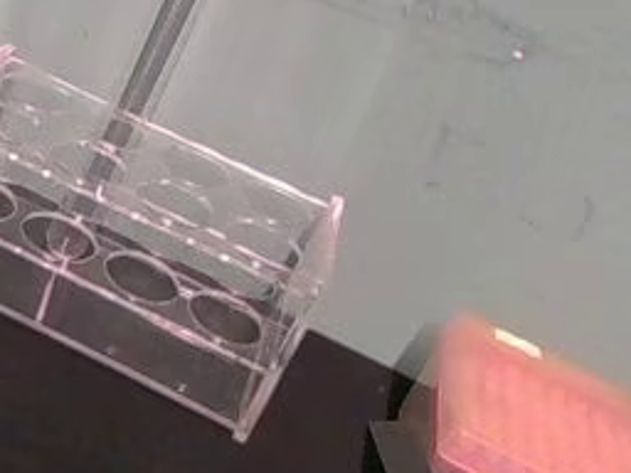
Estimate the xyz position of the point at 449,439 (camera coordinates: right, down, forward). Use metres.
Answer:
(0.043, 0.067, 0.346)

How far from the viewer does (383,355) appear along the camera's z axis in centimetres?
45.1

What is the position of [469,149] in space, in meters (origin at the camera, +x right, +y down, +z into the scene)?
(0.060, -0.036, 0.404)

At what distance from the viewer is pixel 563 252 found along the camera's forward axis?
41.9 centimetres

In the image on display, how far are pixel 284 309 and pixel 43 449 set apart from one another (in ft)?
0.430

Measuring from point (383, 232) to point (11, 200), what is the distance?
15.8 cm

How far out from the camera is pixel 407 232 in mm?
423

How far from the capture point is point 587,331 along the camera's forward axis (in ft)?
1.425

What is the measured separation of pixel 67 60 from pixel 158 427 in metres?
0.161

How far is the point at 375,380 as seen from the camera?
0.439 metres

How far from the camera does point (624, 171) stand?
15.78 inches

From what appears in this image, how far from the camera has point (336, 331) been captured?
17.63 inches

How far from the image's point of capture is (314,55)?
39.4cm

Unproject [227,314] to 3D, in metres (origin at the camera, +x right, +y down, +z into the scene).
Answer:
(-0.037, 0.032, 0.412)

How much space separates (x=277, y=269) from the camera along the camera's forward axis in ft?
1.368

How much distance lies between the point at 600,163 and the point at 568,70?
4.0 cm

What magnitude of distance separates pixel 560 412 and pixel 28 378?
7.64 inches

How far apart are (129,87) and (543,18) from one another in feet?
0.544
